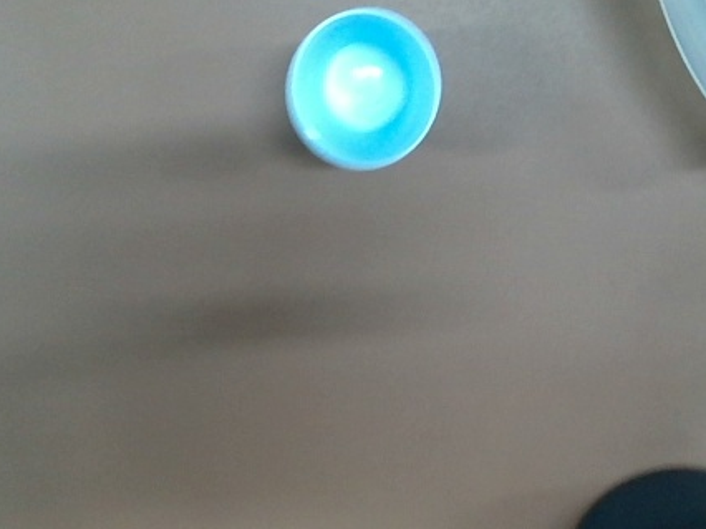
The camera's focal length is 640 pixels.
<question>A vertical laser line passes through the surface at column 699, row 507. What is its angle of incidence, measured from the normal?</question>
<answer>Approx. 89 deg.</answer>
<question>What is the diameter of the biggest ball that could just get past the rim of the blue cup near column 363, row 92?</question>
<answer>Approx. 7.7 centimetres.</answer>
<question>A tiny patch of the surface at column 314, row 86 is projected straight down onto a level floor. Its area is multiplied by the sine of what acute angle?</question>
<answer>Approx. 22 deg.</answer>
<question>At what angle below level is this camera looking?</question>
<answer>Approx. 74 deg.</answer>
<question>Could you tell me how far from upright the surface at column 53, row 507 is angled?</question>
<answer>Approx. 90 deg.</answer>
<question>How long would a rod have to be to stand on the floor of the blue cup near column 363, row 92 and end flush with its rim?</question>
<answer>Approx. 4.4 centimetres.</answer>
